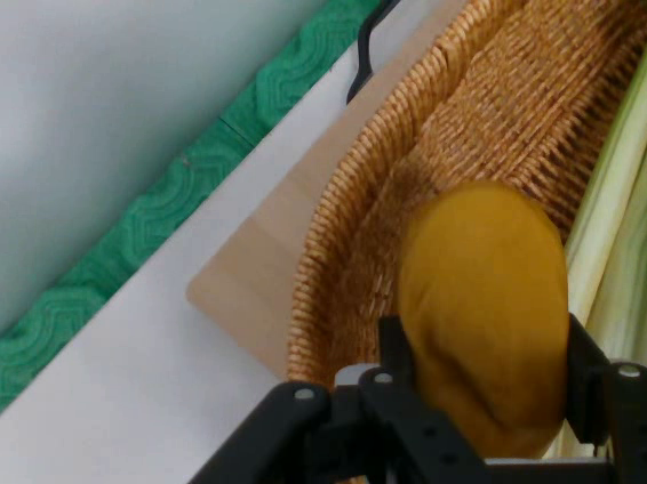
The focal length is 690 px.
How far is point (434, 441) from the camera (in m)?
0.115
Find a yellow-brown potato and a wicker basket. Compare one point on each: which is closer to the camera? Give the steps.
Yellow-brown potato: at (484, 314), depth ~ 16.5 cm
Wicker basket: at (511, 99), depth ~ 28.3 cm
Comparison: 16.5 < 28.3
Closer to the camera: yellow-brown potato
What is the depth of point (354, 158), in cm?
23.8
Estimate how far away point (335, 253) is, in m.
0.248
